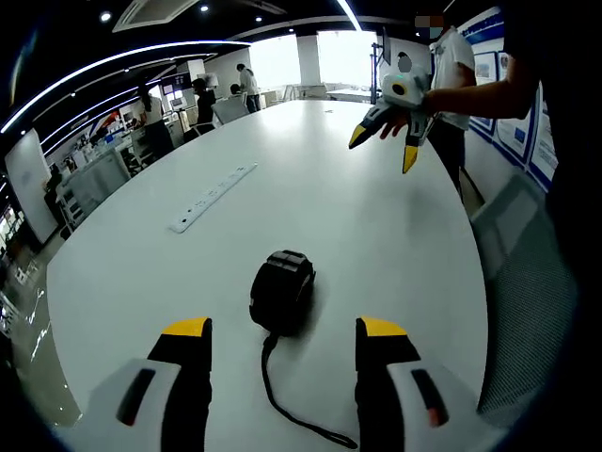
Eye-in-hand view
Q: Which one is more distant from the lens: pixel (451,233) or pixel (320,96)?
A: It's pixel (320,96).
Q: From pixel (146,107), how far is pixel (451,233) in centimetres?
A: Just about 315.5 cm.
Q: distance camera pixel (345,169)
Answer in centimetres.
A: It's 49.0 cm away.
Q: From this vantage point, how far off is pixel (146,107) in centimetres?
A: 174.7 cm.
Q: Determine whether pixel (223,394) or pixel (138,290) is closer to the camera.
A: pixel (223,394)
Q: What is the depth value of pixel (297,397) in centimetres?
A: About 15.4 cm from the camera.
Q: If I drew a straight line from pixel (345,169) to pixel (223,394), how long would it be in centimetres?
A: About 52.2 cm apart.
